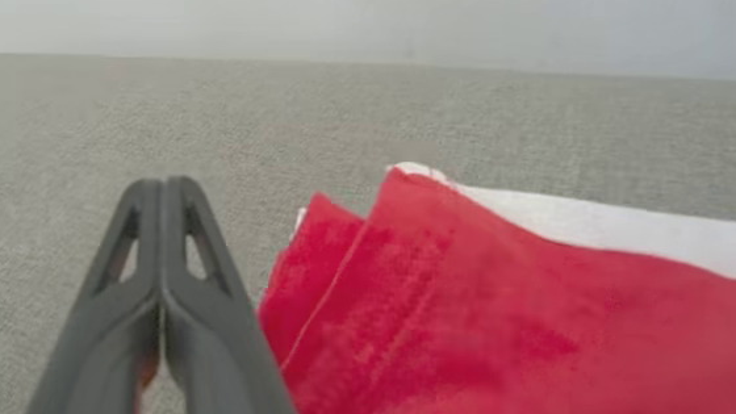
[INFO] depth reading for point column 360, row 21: 0.536 m.
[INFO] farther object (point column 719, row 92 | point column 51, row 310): Point column 719, row 92.
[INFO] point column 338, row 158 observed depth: 0.286 m.
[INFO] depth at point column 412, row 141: 0.293 m.
